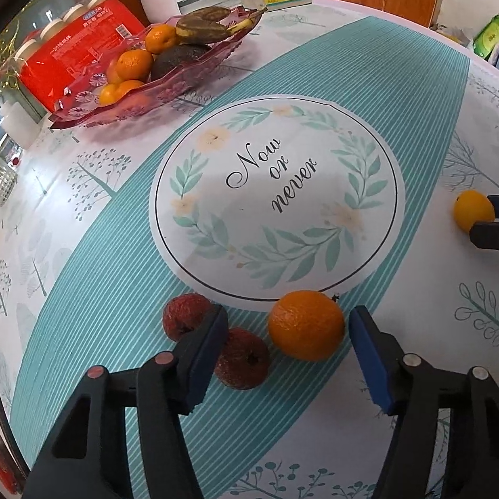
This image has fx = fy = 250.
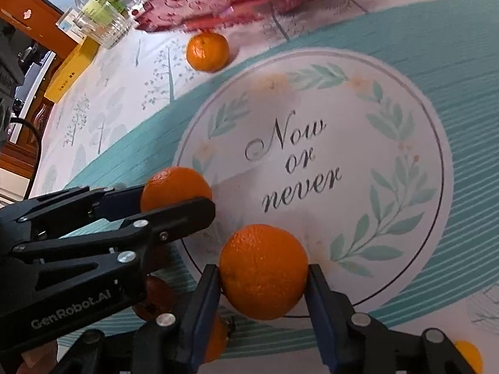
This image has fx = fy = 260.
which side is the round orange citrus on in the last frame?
Left
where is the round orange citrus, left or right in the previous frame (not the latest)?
Left
